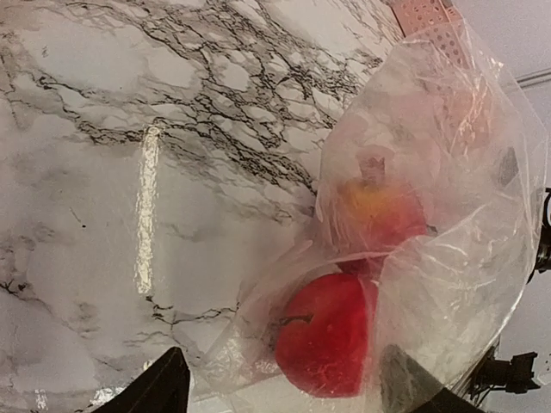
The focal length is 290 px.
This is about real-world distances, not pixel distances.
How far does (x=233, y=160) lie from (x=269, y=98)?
5.7cm

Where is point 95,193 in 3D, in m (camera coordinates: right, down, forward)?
(-0.090, -0.009, 0.121)

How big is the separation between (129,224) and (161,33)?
0.387 feet

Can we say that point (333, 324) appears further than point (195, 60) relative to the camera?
No

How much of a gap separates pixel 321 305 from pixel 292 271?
0.05 metres

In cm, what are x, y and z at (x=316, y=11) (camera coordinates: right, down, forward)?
(3.6, -20.2, 24.4)

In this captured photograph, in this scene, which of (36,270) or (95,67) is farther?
(95,67)

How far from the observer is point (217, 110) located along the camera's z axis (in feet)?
0.55

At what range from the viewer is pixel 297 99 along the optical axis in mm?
211

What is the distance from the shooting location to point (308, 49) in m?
0.23

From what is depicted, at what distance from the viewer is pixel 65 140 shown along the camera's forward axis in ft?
0.37

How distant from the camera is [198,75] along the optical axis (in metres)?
0.16

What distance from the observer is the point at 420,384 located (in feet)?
0.21

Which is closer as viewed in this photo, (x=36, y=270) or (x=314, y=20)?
(x=36, y=270)

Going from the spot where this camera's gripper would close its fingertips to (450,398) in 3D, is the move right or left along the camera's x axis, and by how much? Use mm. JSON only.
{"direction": "right", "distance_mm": 42}

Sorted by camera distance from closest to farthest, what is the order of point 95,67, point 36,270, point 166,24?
point 36,270, point 95,67, point 166,24

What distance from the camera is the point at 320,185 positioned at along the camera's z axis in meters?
0.21

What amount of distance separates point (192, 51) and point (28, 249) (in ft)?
0.48

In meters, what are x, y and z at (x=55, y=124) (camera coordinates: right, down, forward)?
(-0.111, -0.043, 0.109)

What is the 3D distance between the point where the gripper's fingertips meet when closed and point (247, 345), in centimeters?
7.8

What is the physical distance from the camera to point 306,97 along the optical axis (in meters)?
0.22

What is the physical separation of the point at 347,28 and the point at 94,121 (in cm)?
27.6

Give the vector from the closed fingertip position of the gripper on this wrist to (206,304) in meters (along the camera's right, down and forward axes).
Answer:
(-0.042, -0.003, 0.058)

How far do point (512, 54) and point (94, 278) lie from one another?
922mm

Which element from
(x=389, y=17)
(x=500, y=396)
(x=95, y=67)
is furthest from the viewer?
(x=500, y=396)

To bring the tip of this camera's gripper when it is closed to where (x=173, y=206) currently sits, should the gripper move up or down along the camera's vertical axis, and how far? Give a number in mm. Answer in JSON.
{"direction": "up", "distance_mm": 56}

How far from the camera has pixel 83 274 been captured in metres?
0.11
